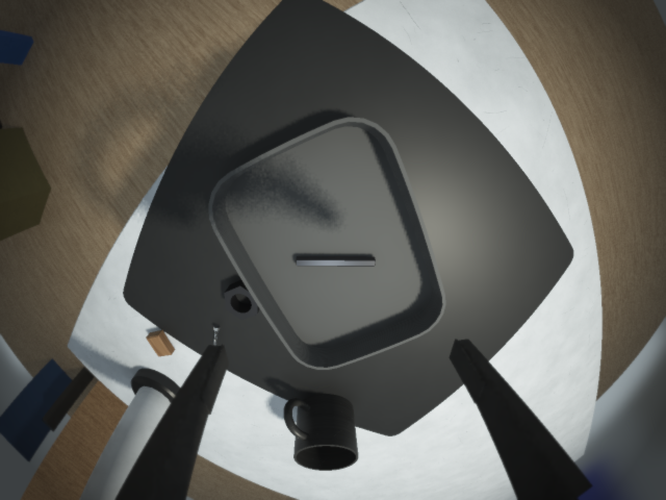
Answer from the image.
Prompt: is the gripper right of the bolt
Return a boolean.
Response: true

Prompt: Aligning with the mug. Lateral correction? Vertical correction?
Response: left: 1.2 cm, then down: 18.5 cm

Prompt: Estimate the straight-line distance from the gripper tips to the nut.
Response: about 16.3 cm

